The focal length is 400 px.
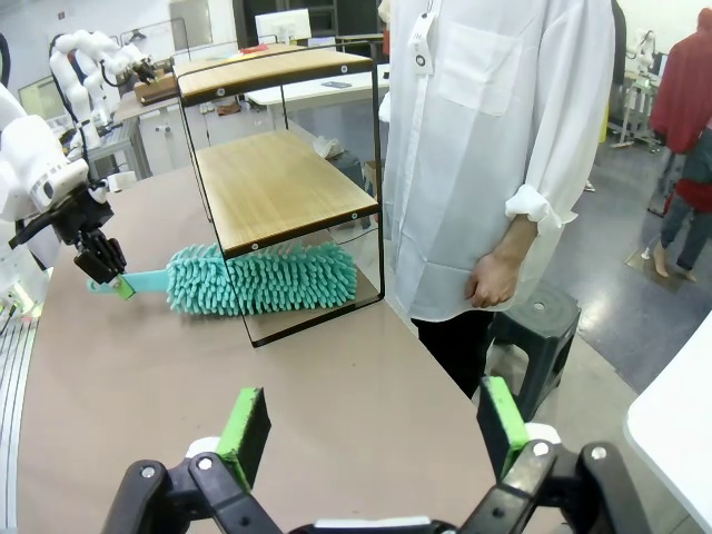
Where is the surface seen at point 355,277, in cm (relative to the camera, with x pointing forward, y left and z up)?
(61.9, 0.1, -0.1)

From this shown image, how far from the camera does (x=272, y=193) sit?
0.545 metres

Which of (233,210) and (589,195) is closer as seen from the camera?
(233,210)

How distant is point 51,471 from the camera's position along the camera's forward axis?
36.9 centimetres

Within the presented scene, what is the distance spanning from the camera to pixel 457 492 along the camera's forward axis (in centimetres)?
36.3

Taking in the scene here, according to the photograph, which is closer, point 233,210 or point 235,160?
point 233,210

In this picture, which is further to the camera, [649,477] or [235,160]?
[649,477]

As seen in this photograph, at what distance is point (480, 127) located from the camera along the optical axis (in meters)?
0.523

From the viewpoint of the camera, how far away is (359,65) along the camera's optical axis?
0.386m

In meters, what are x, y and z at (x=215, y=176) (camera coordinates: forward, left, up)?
(0.614, 0.230, 0.164)

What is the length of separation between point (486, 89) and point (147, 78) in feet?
7.791

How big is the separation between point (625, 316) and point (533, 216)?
1.561 m

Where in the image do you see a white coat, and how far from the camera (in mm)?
(490, 145), 531 mm

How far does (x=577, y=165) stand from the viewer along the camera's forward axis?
490 millimetres

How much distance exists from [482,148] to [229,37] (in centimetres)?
669.3

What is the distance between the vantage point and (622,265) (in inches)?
76.72

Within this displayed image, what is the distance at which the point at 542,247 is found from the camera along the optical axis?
59.3 cm

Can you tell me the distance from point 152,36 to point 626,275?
6.600 metres
